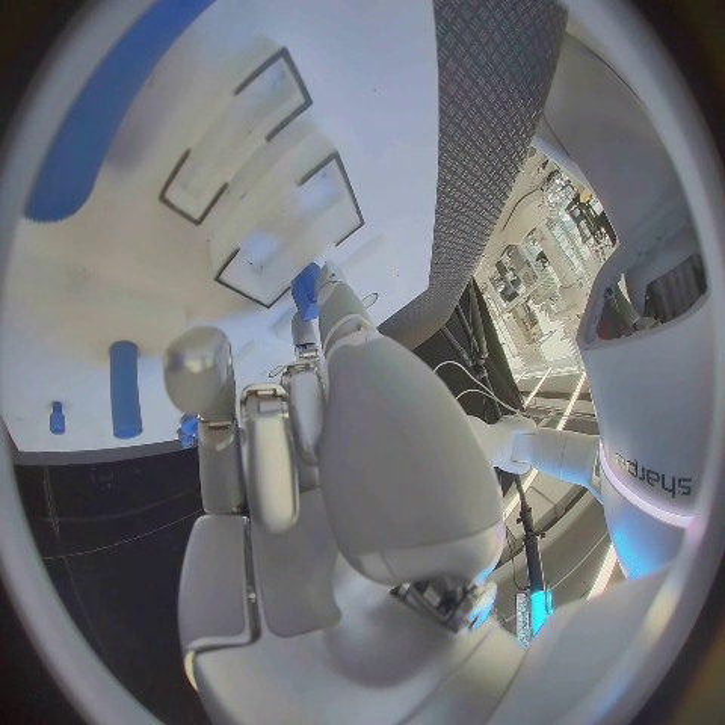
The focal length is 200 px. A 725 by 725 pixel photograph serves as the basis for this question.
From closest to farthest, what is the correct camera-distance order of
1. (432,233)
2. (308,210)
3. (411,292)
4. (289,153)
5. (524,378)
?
(289,153)
(308,210)
(432,233)
(411,292)
(524,378)

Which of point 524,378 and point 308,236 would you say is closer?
point 308,236

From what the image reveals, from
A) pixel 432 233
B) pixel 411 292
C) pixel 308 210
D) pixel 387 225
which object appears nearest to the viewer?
pixel 308 210

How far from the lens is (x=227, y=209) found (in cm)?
6.9

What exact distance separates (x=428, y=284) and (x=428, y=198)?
5.79 inches

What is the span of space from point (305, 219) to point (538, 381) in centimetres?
428.3

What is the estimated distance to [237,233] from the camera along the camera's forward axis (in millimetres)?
68

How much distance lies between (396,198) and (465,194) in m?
0.081

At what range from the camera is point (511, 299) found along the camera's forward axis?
8.649 feet

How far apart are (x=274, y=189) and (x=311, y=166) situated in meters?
0.017

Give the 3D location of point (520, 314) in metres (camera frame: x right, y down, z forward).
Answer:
(2.651, -0.612, 2.622)

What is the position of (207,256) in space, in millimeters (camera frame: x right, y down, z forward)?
(-73, -42, 80)

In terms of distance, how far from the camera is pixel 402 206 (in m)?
0.123

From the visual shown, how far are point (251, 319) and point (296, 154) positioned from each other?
10.1cm

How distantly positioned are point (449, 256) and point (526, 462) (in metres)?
0.432

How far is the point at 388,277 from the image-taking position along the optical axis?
7.54 inches

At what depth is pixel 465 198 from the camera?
145 mm

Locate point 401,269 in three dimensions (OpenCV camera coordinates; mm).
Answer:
(45, -74, 193)

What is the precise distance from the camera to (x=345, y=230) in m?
0.093

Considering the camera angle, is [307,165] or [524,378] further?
[524,378]

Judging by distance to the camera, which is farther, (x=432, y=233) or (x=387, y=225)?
(x=432, y=233)

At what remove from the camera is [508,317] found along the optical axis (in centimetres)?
279.3

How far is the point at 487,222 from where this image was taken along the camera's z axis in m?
0.189
